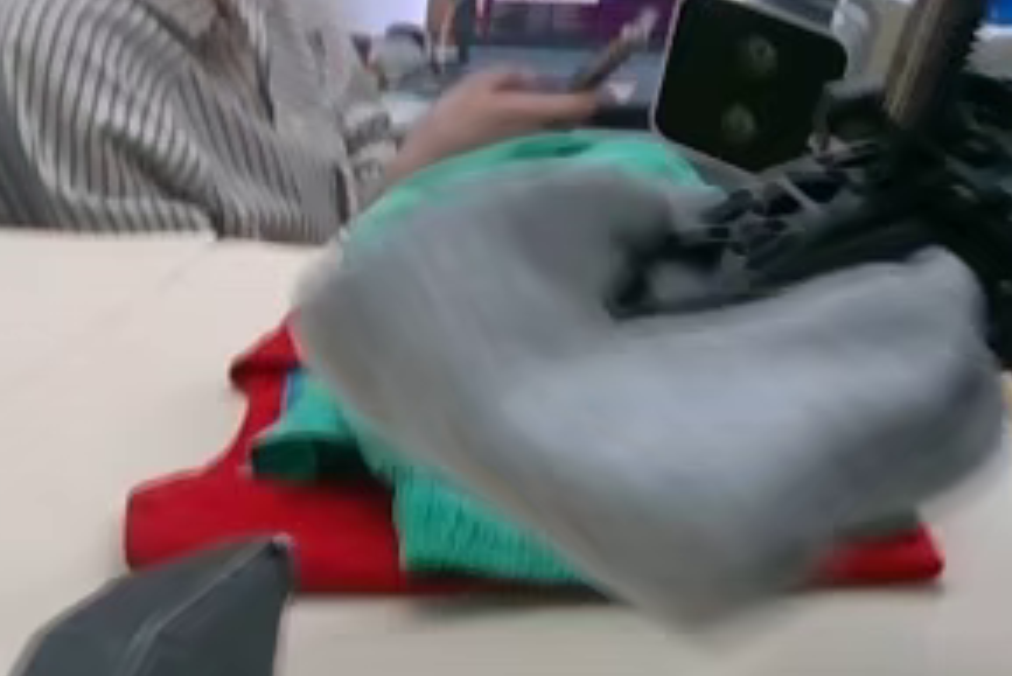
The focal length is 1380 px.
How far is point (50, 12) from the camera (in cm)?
86.0
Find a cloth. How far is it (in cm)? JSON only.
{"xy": [698, 457], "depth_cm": 18.6}
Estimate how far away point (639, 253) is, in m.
0.224
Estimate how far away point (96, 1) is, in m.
0.881
